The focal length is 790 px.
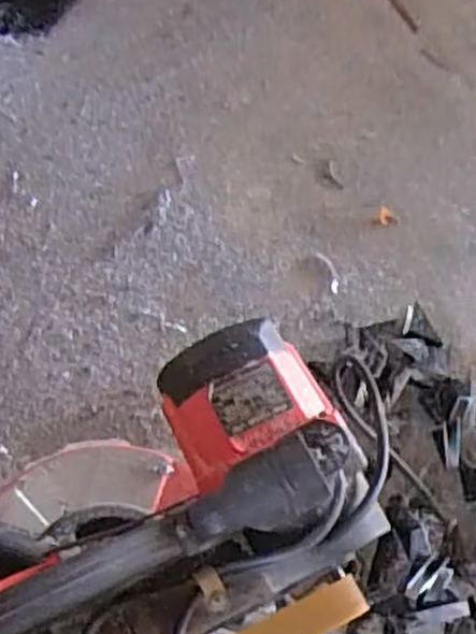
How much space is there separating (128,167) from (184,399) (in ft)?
1.41

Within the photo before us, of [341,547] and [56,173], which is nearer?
[341,547]

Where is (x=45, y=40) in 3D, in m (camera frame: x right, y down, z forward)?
(-0.224, -0.317, 0.944)

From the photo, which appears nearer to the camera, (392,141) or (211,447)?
(211,447)

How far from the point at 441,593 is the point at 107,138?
1.955ft

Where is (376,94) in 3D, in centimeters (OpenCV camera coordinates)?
(15.9, -25.7, 98.4)

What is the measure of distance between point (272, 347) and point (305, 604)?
0.17 metres

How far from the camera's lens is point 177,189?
898mm

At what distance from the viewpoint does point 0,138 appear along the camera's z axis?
892mm

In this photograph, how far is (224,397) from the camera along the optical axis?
0.53 metres

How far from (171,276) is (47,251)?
0.442 ft

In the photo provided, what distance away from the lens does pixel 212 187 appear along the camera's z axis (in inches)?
35.65

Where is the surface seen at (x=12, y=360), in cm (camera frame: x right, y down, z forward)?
(-23.0, 4.4, 79.0)

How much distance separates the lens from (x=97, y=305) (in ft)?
2.73

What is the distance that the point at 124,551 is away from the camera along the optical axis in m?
0.42

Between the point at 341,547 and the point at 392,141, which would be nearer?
the point at 341,547

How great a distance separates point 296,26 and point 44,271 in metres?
0.43

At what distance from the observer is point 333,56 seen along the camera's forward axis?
3.250 feet

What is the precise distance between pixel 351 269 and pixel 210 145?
213 millimetres

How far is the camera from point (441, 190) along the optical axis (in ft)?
3.07

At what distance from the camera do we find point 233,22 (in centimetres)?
100.0

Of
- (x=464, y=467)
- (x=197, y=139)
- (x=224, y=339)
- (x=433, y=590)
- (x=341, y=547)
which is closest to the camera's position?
(x=341, y=547)

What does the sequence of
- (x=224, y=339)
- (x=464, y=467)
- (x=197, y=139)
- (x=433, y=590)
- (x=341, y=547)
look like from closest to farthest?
(x=341, y=547) < (x=224, y=339) < (x=433, y=590) < (x=464, y=467) < (x=197, y=139)
